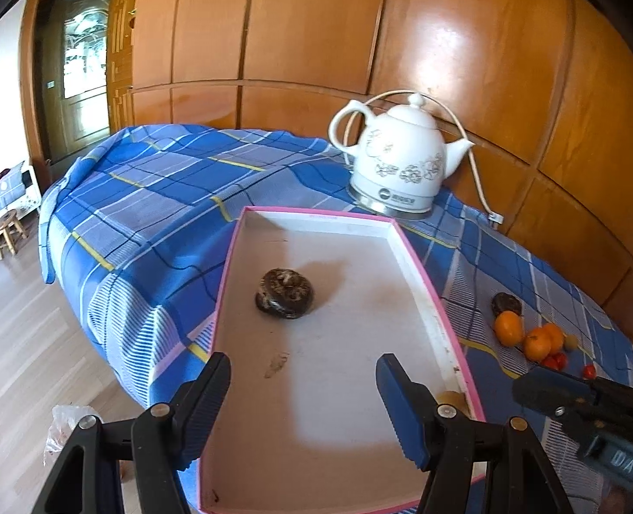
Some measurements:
Question: What's the depth of the pink-edged white tray at (362,316) in this frame?
A) 14.2 in
B) 9.2 in
Answer: B) 9.2 in

Question: Can you see whether the white ceramic electric kettle at (400,166) or pixel (394,303) is farther from the camera?
A) pixel (394,303)
B) the white ceramic electric kettle at (400,166)
Answer: B) the white ceramic electric kettle at (400,166)

Question: Tell me the distance between the camera and pixel (349,184).
A) 5.0 in
B) 9.4 in
C) 17.7 in
Answer: C) 17.7 in

